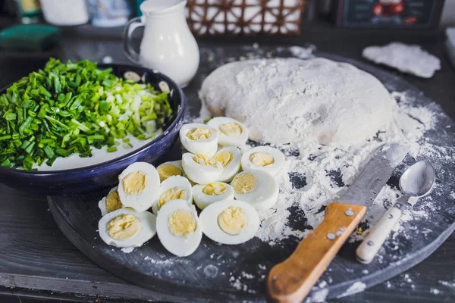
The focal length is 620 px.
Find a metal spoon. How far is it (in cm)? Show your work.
Position in the image: (409, 189)
Edge pixels: (359, 261), (430, 163)
Apparent size = √((430 - 359)² + (261 - 163)²) = 121 px
Actual size ≈ 11.8 cm
Depth = focal length × actual size / apparent size = 620 × 11.8 / 121 = 60.5 cm
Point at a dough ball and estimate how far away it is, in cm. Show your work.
Position in the image: (299, 101)
Edge pixels: (201, 90), (392, 110)
Apparent size = √((392 - 201)² + (110 - 90)²) = 192 px
Actual size ≈ 22.2 cm
Depth = focal length × actual size / apparent size = 620 × 22.2 / 192 = 71.7 cm
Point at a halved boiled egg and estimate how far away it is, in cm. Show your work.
Position in the image: (230, 221)
Edge pixels: (200, 220), (258, 222)
Apparent size = √((258 - 200)² + (222 - 220)²) = 58 px
Actual size ≈ 5.4 cm
Depth = focal length × actual size / apparent size = 620 × 5.4 / 58 = 57.7 cm
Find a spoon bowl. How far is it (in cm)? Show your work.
Position in the image: (418, 179)
Edge pixels: (405, 194), (431, 165)
Apparent size = √((431 - 405)² + (194 - 165)²) = 39 px
Actual size ≈ 4.0 cm
Depth = focal length × actual size / apparent size = 620 × 4.0 / 39 = 63.6 cm
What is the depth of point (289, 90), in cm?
72.2
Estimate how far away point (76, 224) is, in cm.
60.1
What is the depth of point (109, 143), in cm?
67.0
